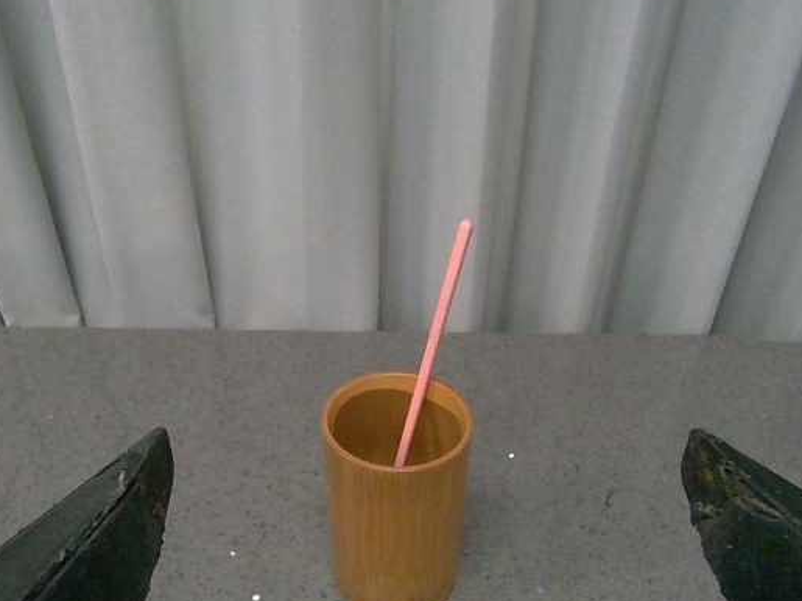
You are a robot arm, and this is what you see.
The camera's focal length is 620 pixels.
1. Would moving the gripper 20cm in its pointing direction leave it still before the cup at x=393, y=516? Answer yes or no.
no
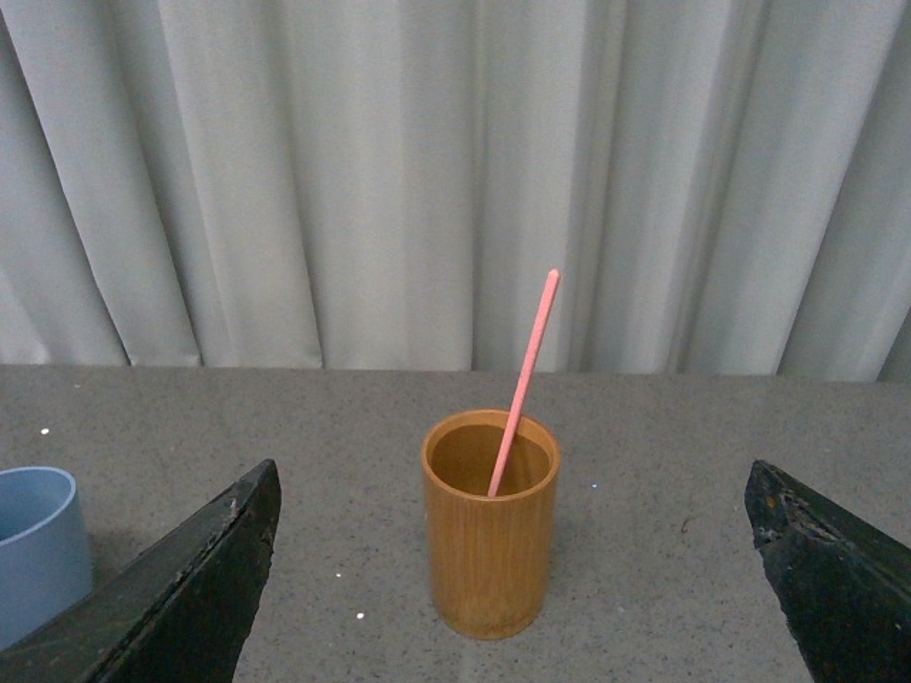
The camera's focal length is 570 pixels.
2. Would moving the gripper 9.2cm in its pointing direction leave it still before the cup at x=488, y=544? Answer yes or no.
yes
